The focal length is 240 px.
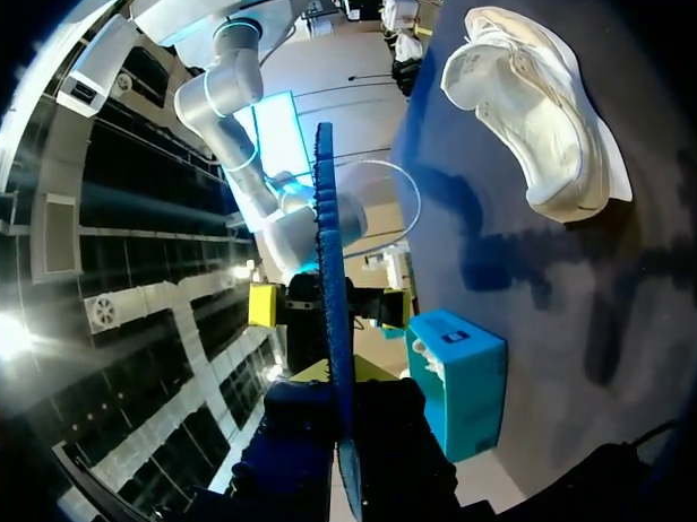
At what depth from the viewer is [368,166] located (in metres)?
2.113

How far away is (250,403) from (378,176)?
19.715ft

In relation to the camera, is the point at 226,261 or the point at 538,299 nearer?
the point at 538,299

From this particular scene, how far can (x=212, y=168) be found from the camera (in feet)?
17.559

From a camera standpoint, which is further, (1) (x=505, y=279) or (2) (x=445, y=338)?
(2) (x=445, y=338)

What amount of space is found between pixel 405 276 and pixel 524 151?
6.283ft

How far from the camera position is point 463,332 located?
481 mm

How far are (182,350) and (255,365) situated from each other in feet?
7.937

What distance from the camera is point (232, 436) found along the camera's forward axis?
154.88 inches

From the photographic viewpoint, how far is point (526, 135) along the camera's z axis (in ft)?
0.546

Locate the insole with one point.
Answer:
(332,315)

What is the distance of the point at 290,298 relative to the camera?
0.218 m

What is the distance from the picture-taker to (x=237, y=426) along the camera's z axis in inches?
166.02

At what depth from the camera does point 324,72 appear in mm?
1912

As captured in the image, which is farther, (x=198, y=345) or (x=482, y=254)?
(x=198, y=345)

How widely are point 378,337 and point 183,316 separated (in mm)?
3895

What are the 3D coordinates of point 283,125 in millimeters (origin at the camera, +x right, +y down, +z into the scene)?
(-450, -944, 1434)

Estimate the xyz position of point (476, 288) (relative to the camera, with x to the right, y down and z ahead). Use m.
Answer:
(0.286, 0.061, 0.477)
